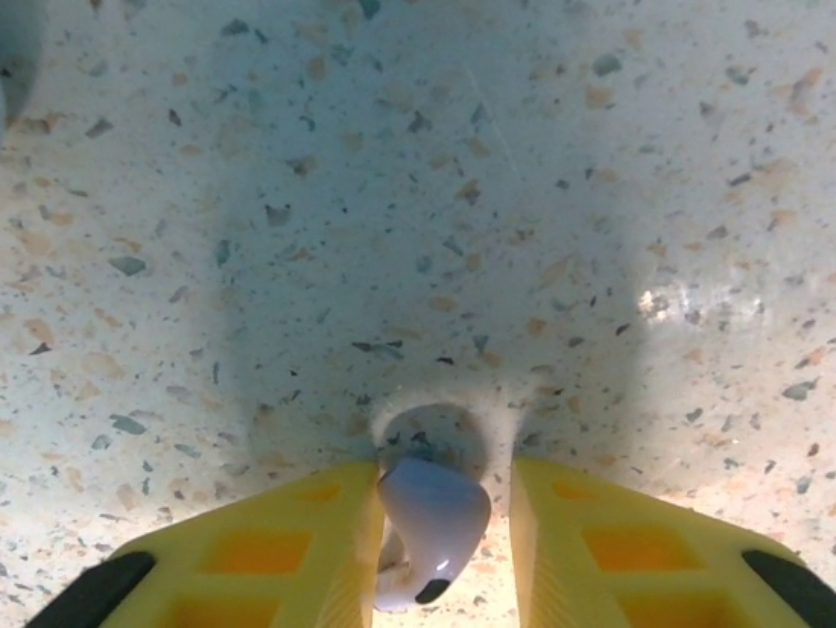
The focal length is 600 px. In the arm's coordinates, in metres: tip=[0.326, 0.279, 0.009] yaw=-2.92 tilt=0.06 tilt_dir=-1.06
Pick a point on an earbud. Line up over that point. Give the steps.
Earbud: at (437, 507)
Where the gripper would land: (442, 490)
Gap right in the image: about 0.000 m
Gap up in the image: about 0.005 m (measured in the arm's xy plane; from this camera angle, the point appears below the landing spot)
Image right, in the arm's axes = (cos(yaw), sin(yaw)) = (cos(-2.92), sin(-2.92)) = (-0.976, -0.220)
Image up, in the arm's axes = (-sin(yaw), cos(yaw)) = (0.220, -0.976)
Move = gap right * image right + gap up * image up = 0.000 * (-0.976, -0.220) + 0.005 * (0.220, -0.976) = (0.001, -0.005) m
Target = tip + move = (0.326, 0.279) + (0.001, -0.005) = (0.327, 0.274) m
Distance to move = sqrt(0.001^2 + (-0.005)^2) = 0.005 m
Lined up before the move (within 0.02 m)? 0.005 < 0.02, so yes
